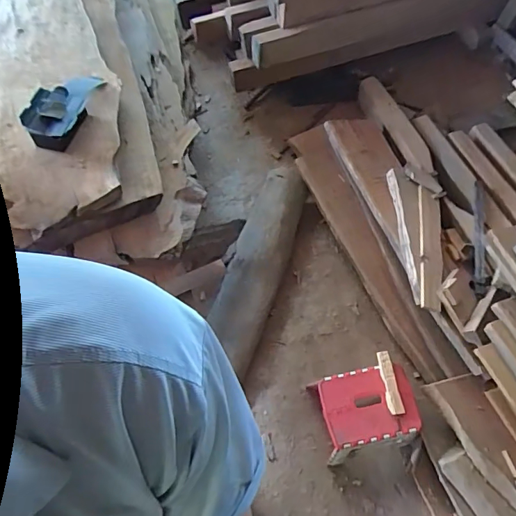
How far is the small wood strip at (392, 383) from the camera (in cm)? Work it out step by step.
Edge pixels: (381, 351), (398, 415)
True span ≈ 20.0 cm
Span in pixels = √((398 - 381)² + (415 - 351)²) = 66 px
Focal length ≈ 440 px
Distance from the camera = focal length · true span / span in pixels = 440 · 20.0 / 66 = 133.3 cm
